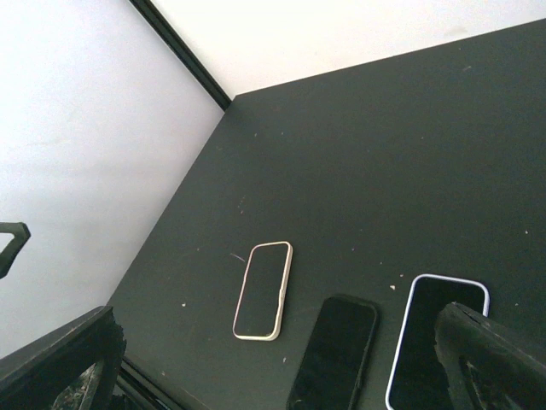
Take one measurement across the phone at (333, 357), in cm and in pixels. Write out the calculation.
Real size ≈ 7.1 cm
Endpoints: (307, 348), (363, 367)
Apparent size = √((363 − 307)² + (367 − 348)²) = 59 px
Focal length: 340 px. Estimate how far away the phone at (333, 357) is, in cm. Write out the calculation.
Depth = focal length × real size ÷ apparent size = 340 × 7.1 ÷ 59 = 40.9 cm
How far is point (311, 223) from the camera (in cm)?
53.8
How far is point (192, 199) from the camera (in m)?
0.791
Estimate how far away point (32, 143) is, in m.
0.681
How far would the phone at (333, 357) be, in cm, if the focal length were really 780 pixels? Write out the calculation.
Depth = focal length × real size ÷ apparent size = 780 × 7.1 ÷ 59 = 93.9 cm
